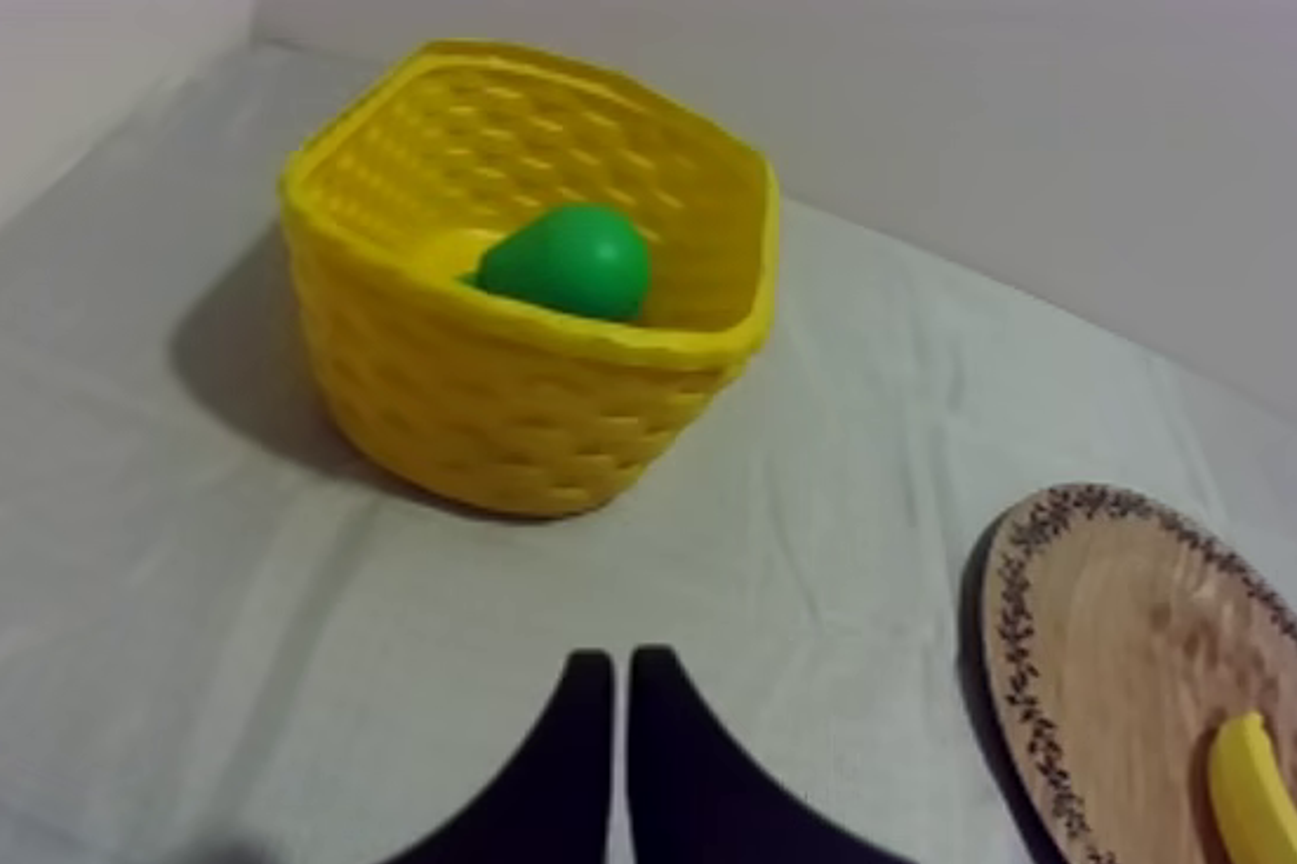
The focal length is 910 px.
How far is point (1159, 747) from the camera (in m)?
0.375
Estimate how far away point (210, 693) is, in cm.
28.8
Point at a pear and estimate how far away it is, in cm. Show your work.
Location: (566, 257)
Edges: (508, 238), (651, 278)
Apparent span = √((651 - 508)² + (278 - 238)²) = 148 px
True span ≈ 7.2 cm
Depth = focal length · true span / apparent span = 910 · 7.2 / 148 = 44.3 cm
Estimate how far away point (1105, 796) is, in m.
0.343
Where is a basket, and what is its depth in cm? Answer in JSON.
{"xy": [514, 401], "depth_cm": 31.9}
